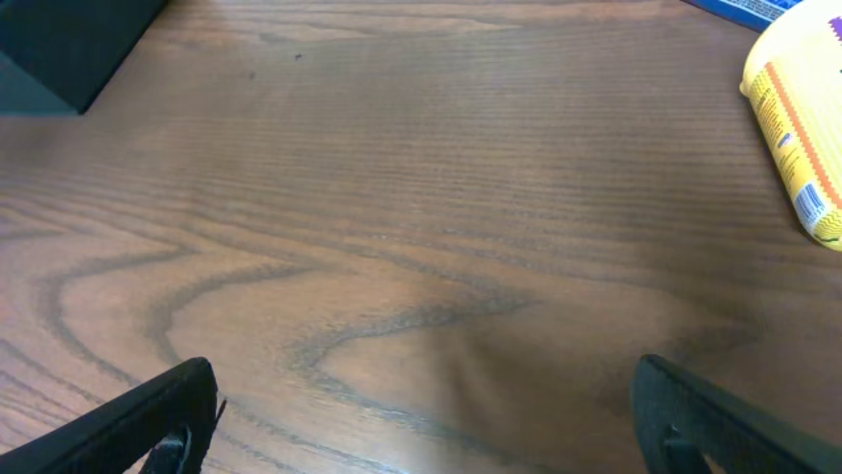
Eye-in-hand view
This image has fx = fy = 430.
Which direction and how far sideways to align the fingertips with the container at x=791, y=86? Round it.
Right by 14 centimeters
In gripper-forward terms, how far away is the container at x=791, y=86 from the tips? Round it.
About 10 centimeters
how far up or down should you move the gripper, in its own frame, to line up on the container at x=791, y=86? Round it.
Up by 6 centimeters
